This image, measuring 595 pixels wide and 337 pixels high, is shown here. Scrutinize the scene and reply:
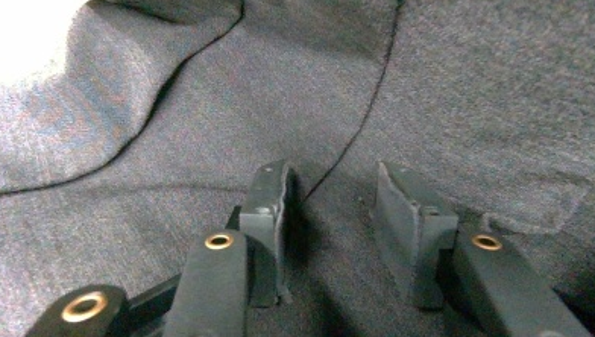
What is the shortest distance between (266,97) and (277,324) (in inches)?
3.75

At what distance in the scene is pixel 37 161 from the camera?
0.129m

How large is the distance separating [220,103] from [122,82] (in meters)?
0.048

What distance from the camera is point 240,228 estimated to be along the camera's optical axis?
0.242 feet

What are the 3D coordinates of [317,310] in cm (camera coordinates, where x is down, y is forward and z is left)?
(4.0, 9.2, -0.6)

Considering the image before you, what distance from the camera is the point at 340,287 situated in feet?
0.311

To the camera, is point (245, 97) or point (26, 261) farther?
point (245, 97)

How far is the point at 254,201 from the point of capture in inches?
3.10

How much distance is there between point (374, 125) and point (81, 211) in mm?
110

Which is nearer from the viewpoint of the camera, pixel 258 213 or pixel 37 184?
pixel 258 213

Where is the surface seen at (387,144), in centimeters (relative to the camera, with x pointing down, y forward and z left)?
(-0.8, 11.5, -3.2)

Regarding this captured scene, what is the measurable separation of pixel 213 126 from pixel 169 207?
0.044 metres

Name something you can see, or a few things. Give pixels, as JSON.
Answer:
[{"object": "cloth", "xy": [474, 82]}]

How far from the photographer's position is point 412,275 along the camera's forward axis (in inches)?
2.98

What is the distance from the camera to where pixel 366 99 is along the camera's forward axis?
0.122m

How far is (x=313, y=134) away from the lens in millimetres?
129

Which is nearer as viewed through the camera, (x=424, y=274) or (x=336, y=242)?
(x=424, y=274)

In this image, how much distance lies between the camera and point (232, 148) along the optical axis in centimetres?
13.9
